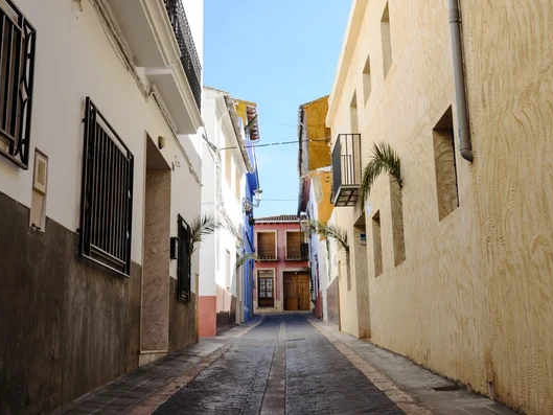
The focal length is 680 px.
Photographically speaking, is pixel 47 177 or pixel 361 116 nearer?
pixel 47 177

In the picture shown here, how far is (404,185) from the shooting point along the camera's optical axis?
9743mm

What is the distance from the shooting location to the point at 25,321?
14.9ft

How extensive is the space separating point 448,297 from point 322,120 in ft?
65.2

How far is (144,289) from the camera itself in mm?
10630

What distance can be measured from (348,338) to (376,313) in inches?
127

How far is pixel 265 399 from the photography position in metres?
6.44

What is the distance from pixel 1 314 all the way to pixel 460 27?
478 cm

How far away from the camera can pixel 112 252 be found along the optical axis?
710 centimetres

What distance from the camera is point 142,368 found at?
842cm

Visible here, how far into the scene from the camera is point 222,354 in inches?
435

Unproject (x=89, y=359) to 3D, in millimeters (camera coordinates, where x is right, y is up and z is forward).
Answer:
(-1697, -1374, 6154)

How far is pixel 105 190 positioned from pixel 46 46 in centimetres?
203

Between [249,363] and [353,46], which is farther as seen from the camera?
[353,46]

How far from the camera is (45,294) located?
494 centimetres

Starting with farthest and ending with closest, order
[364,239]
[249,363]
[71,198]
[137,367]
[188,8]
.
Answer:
[364,239]
[188,8]
[249,363]
[137,367]
[71,198]

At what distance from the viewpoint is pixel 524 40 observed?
16.0ft

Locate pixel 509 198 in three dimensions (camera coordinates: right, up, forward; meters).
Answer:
(1.81, 0.07, 5.31)

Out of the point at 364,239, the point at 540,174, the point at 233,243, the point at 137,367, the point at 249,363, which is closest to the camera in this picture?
the point at 540,174

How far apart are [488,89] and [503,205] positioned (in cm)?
103

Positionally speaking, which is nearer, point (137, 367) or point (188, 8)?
point (137, 367)

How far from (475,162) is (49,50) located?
12.4 ft

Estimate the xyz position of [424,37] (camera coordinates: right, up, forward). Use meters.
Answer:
(1.75, 2.01, 8.04)
